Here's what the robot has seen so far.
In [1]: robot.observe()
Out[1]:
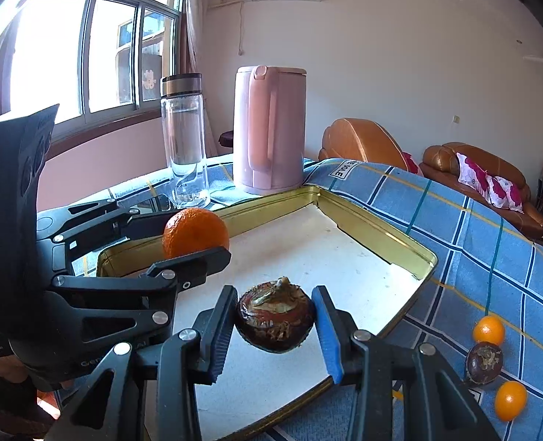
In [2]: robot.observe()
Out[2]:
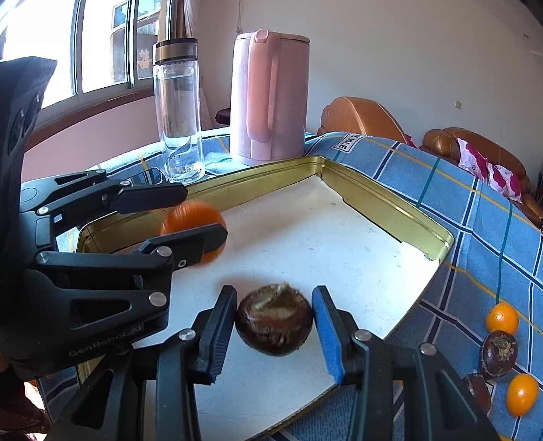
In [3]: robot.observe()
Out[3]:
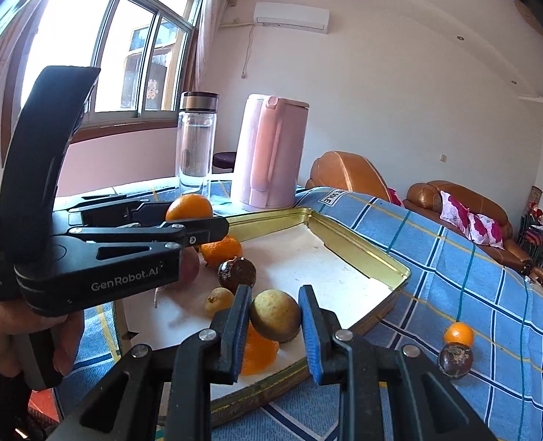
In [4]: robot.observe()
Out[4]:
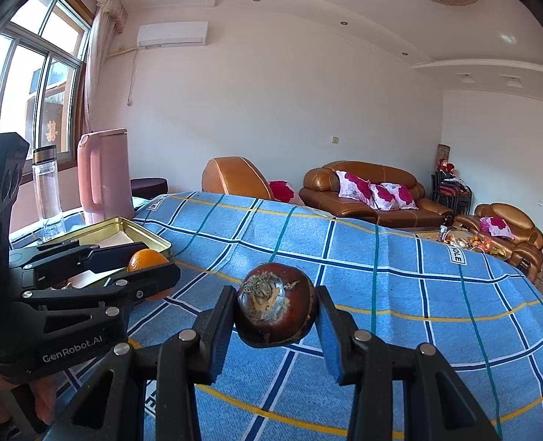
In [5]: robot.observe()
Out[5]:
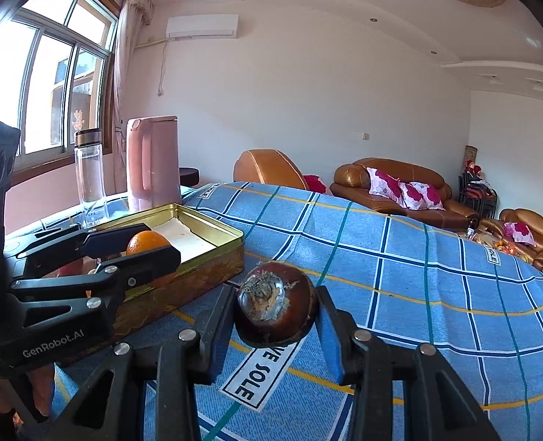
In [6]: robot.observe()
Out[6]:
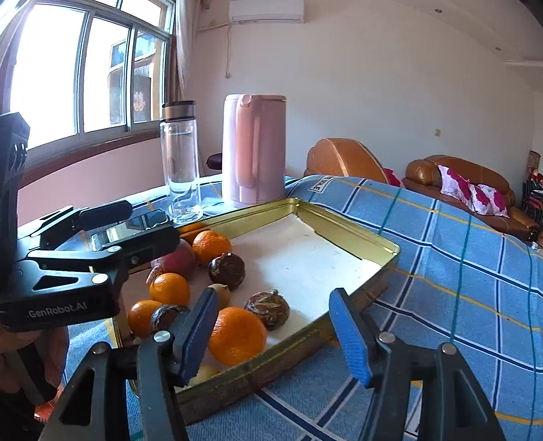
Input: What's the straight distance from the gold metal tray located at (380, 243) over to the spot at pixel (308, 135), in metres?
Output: 2.295
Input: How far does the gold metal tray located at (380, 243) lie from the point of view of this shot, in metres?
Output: 0.249
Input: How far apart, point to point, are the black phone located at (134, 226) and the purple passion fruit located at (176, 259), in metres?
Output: 0.215
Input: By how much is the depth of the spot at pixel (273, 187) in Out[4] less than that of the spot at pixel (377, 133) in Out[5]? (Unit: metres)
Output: 0.592
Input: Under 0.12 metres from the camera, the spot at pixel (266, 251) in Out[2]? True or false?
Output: false
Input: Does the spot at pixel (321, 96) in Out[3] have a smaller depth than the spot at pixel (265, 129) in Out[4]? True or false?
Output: true
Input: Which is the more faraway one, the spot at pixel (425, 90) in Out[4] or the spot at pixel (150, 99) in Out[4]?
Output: spot at pixel (425, 90) in Out[4]
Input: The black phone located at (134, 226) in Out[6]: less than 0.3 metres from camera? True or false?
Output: false
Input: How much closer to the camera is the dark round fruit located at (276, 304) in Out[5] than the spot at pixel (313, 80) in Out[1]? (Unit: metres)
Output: 1.875
